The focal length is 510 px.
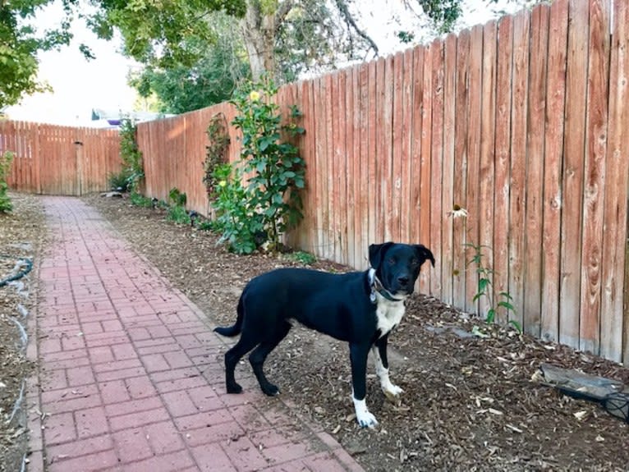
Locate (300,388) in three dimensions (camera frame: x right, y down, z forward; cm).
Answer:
(-9, 96, 323)

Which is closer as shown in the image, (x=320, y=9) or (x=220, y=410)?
(x=220, y=410)

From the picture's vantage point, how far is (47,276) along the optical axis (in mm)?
5883

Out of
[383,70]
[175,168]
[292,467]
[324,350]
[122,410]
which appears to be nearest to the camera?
[292,467]

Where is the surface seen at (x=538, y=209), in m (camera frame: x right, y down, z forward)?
(1.59, -0.19, 3.64)

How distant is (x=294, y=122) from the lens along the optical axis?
22.1 feet

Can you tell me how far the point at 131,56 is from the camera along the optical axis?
11453 millimetres

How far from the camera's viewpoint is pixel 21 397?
9.85ft

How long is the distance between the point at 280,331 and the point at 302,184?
11.5 feet

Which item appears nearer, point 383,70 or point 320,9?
point 383,70

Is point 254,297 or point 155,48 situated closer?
point 254,297

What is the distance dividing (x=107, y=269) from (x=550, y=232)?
507cm

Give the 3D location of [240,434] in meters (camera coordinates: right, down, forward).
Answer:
(-0.38, 1.03, 2.65)

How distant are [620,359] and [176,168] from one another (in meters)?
10.4

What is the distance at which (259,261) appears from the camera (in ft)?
21.4

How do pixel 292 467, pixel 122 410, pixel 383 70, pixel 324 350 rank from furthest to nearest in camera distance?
pixel 383 70 → pixel 324 350 → pixel 122 410 → pixel 292 467

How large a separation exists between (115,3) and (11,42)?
81.2 inches

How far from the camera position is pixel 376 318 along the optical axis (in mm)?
2732

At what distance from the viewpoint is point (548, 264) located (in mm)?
3584

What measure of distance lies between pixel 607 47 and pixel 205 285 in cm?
427

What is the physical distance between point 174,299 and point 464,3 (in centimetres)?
1002

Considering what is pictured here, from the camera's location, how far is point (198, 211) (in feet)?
34.6

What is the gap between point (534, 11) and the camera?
3572 mm
